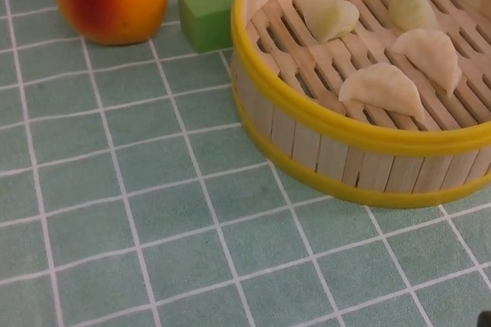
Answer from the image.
Q: Suppose a robot drags the dumpling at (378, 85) a little to the right. Relative to the image, is that away from the centre or toward the centre?
A: Away from the centre
Q: When pixel columns are numbered from the left, which object has the smaller column index, the orange fruit at (112, 0) or the dumpling?
A: The orange fruit
Q: If objects were handed over in order from the top of the image to the bottom, which of the orange fruit at (112, 0) or the dumpling would be handed over first?
A: The orange fruit
